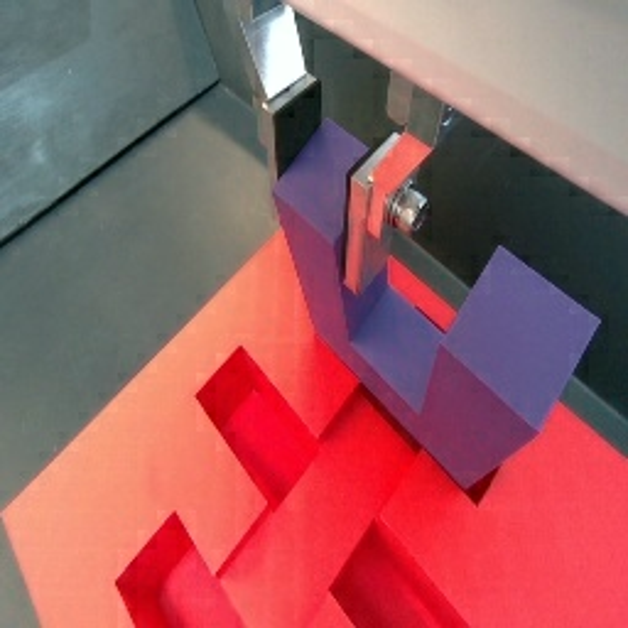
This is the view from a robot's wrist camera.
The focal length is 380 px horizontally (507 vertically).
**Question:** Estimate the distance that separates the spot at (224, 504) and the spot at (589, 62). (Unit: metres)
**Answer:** 0.182

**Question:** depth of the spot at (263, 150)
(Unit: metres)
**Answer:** 0.373

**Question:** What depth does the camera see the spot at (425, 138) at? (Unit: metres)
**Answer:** 0.108

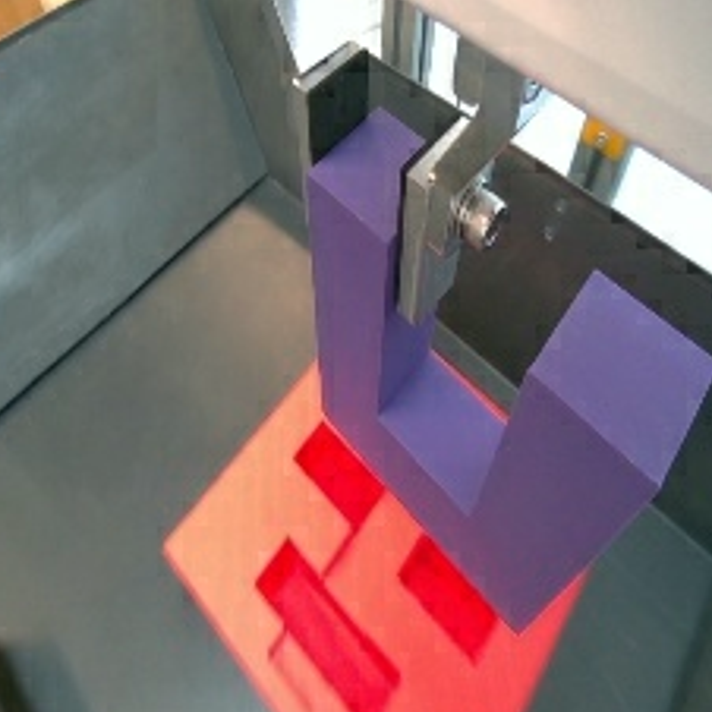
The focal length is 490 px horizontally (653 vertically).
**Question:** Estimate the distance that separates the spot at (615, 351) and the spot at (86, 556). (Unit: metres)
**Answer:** 0.418

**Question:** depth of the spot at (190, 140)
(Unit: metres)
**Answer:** 0.542

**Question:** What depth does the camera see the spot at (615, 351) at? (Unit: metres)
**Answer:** 0.109

